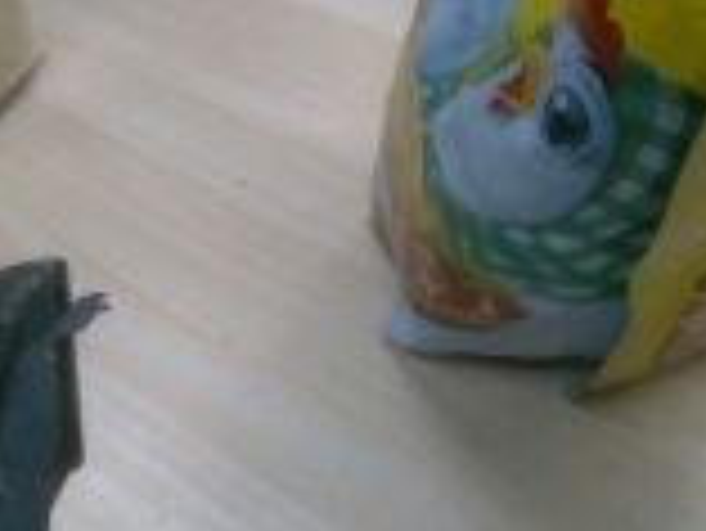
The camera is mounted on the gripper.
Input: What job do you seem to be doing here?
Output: Probably reaching for the printed bag
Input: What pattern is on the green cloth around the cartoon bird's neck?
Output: It has a green and white checked pattern.
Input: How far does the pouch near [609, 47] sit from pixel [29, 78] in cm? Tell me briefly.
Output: Just about 20.1 cm.
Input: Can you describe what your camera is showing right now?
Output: A colourful bag printed with a cartoon chicken stands on a pale, wood-grained surface at the upper right. A dark grey piece, probably part of the gripper, pokes in at the lower left, and a bit of a beige object shows in the top left corner. The picture is rather blurry.
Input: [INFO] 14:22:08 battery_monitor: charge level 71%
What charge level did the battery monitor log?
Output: The battery monitor logged a charge level of 71%.
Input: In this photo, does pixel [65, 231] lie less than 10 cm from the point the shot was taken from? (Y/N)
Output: N
